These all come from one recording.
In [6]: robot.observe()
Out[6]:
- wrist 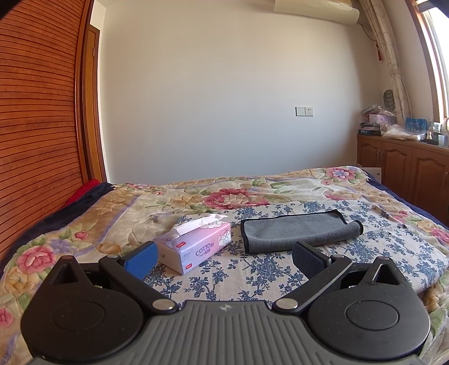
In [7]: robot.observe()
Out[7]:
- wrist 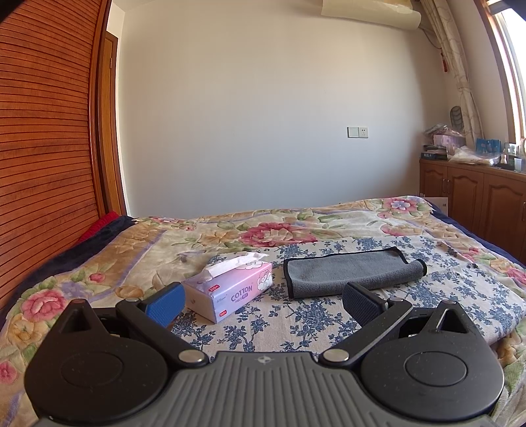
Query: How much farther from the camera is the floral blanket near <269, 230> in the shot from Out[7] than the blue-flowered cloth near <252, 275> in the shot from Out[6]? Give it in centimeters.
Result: 51.6
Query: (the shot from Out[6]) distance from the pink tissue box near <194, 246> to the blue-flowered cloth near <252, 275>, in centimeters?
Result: 11.4
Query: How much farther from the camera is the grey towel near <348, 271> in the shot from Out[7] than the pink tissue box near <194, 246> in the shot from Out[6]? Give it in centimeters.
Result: 10.5
